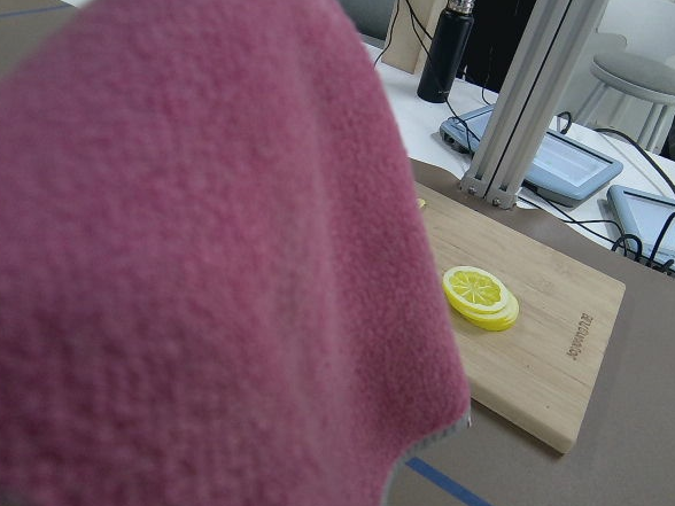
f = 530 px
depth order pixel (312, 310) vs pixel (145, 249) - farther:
Pixel (312, 310).
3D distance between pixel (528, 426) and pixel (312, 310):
35.6 centimeters.
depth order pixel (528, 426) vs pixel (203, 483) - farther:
Pixel (528, 426).
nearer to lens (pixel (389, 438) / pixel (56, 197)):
Pixel (56, 197).
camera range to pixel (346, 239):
10.9 centimeters.
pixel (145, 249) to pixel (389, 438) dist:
8.4 centimeters.
